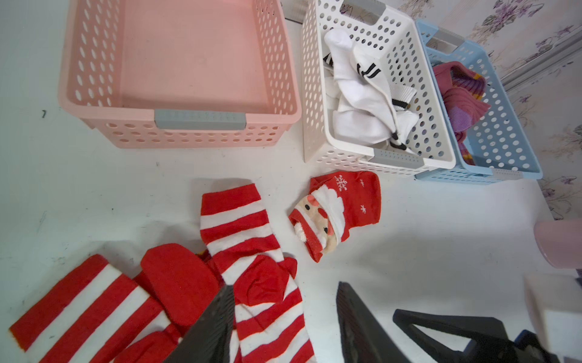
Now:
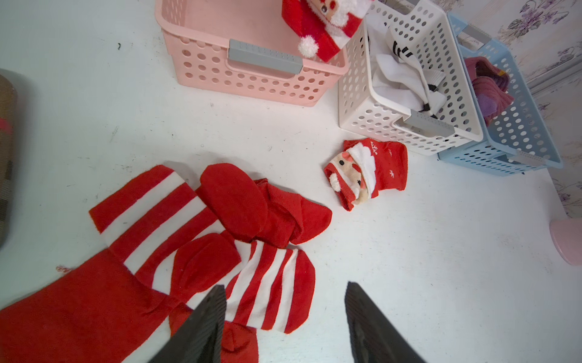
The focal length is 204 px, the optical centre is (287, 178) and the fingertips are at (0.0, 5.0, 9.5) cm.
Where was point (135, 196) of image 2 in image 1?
[63, 302]
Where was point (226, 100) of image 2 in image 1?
[174, 156]
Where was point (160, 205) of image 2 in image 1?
[93, 306]
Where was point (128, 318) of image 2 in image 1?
out of view
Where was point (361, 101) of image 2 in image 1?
[320, 143]
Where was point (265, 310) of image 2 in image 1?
out of view
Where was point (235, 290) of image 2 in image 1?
out of view
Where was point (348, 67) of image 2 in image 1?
[301, 110]
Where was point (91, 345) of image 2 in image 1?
out of view
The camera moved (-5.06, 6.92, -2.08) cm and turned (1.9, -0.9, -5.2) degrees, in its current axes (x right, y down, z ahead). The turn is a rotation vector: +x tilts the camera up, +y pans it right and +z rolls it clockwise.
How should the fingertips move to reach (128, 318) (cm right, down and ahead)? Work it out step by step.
Same point in image 1: out of view, so can't triangulate
Estimated depth ≈ 17.1 cm
Right of the camera ≈ -13.3 cm
Down from the camera ≈ 11.0 cm
Offset = (right, down, depth) - fingertips = (-13.3, 11.0, 17.1) - (0.0, 5.0, 9.5) = (-13.3, 6.0, 7.6) cm
Between the fingers? no
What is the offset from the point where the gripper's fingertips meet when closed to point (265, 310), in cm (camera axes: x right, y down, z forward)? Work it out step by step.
Same point in image 1: out of view, so can't triangulate
Estimated depth ≈ 20.7 cm
Right of the camera ≈ -2.3 cm
Down from the camera ≈ 12.6 cm
Offset = (right, down, depth) - fingertips = (-2.3, 12.6, 20.7) - (0.0, 5.0, 9.5) = (-2.3, 7.6, 11.2) cm
Between the fingers? no
